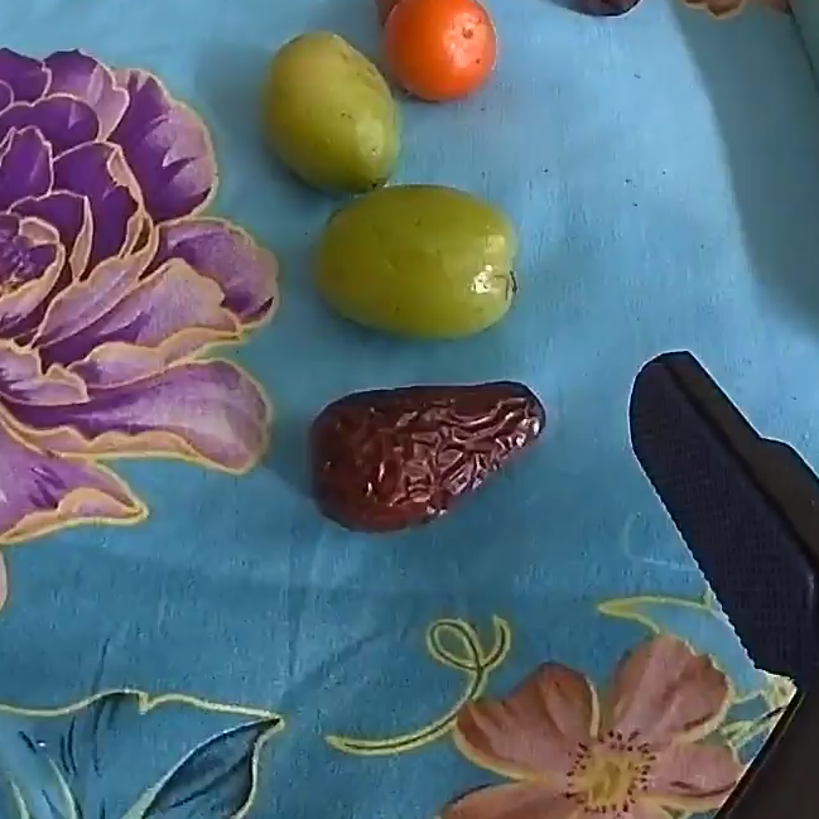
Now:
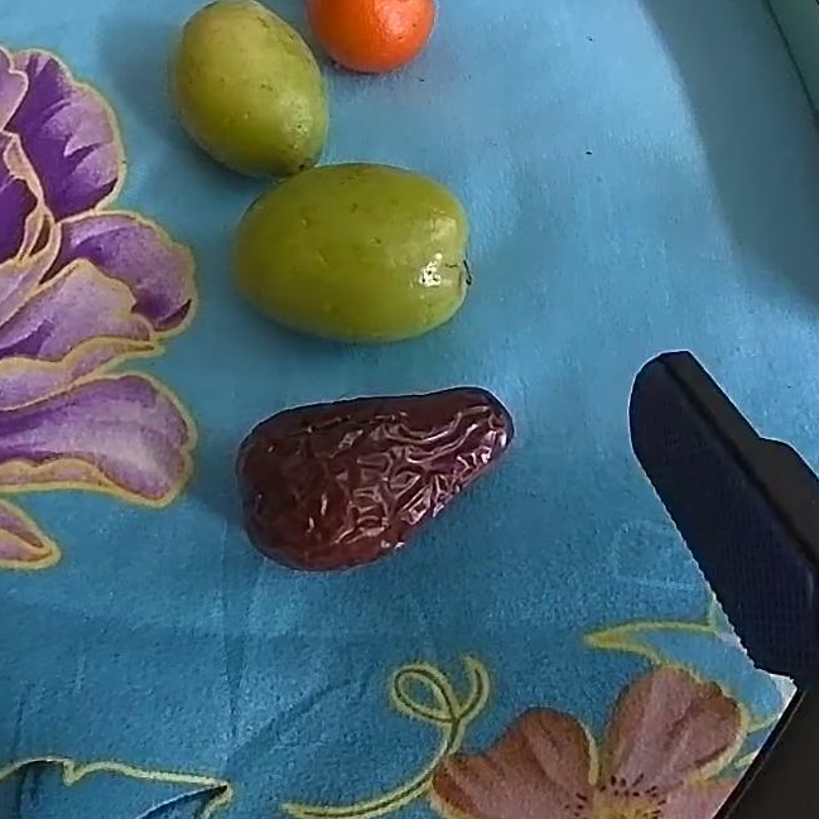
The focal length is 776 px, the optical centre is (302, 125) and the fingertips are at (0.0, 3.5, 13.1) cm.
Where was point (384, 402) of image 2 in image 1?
[437, 390]
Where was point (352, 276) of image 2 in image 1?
[415, 282]
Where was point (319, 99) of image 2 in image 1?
[392, 126]
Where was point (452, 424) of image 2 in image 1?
[492, 411]
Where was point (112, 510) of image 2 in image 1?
[197, 476]
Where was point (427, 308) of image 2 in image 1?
[477, 312]
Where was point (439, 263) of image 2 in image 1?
[489, 273]
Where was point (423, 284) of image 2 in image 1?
[474, 291]
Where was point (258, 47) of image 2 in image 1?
[339, 79]
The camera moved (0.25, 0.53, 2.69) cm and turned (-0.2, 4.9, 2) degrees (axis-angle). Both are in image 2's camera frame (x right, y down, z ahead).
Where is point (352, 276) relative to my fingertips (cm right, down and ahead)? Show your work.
Same point in image 1: (415, 282)
Lens distortion: small
With the camera's turn undone = (415, 282) rotated by (0.2, -4.9, -2) degrees = (353, 275)
Shift in x = 353 - 352 = 1 px, too small to triangulate
Depth ≈ 15.2 cm
Right of the camera = (x - centre x) * depth / focal length = (352 - 302) * 15.2 / 776 = 1.0 cm
Down from the camera = (y - centre y) * depth / focal length = (276 - 125) * 15.2 / 776 = 3.0 cm
From the fingertips = (right, down, depth) - fingertips = (1.0, 3.0, 15.2) - (0.0, 3.5, 13.1) = (1.0, -0.5, 2.1) cm
If I closed now, would that point be between the fingertips? no
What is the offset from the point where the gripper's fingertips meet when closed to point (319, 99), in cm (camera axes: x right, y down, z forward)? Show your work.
Same point in image 1: (392, 126)
Lens distortion: small
With the camera's turn undone = (392, 126) rotated by (0.2, -4.9, -2) degrees = (325, 121)
Shift in y = 121 - 99 = 22 px
Pixels from centre = 121 - 125 = -4 px
Depth = (focal length * move down - pixels from centre * move ahead) / shift = (776 * 0.53 - (-4) * 2.69) / 22 = (411.28 - (-10.76)) / 22 = 422.04 / 22 = 19.2 cm
Right of the camera = (x - centre x) * depth / focal length = (319 - 302) * 19.2 / 776 = 0.4 cm
Down from the camera = (y - centre y) * depth / focal length = (99 - 125) * 19.2 / 776 = -0.6 cm
From the fingertips = (right, down, depth) - fingertips = (0.4, -0.6, 19.2) - (0.0, 3.5, 13.1) = (0.4, -4.1, 6.1) cm
If I closed now, would that point be between the fingertips? no
